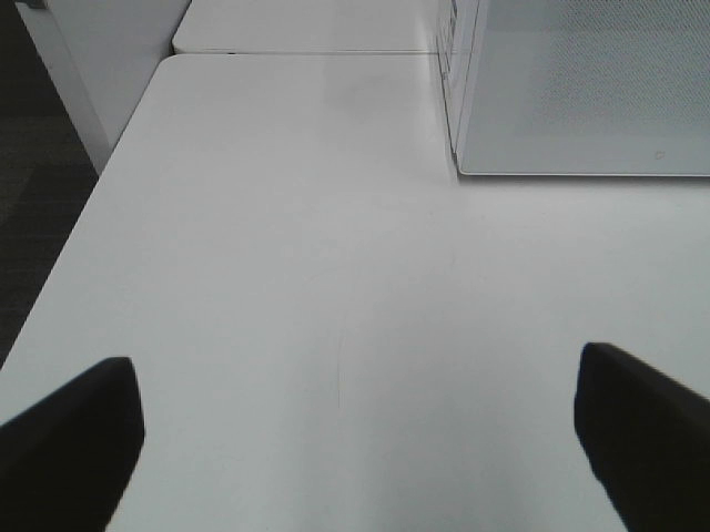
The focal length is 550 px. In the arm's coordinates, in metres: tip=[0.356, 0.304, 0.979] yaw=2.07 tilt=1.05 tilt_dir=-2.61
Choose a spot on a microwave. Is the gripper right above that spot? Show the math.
Microwave: at (563, 88)
Going straight down, the gripper lands: below the picture
Gap right in the picture ≈ 0.170 m
Gap up in the picture ≈ 0.332 m
Picture right, in the arm's axes = (cos(yaw), sin(yaw)) = (cos(2.07), sin(2.07)) = (-0.479, 0.878)
Picture up, in the arm's axes = (-sin(yaw), cos(yaw)) = (-0.878, -0.479)
Move = gap right × picture right + gap up × picture up = 0.170 × (-0.479, 0.878) + 0.332 × (-0.878, -0.479) = (-0.373, -0.010) m
New position = tip + move = (0.356, 0.304) + (-0.373, -0.010) = (-0.017, 0.294) m
Length of the move = √((-0.373)² + (-0.010)²) = 0.373 m
Lined up (within 0.02 m)? 0.373 ≥ 0.02, so no
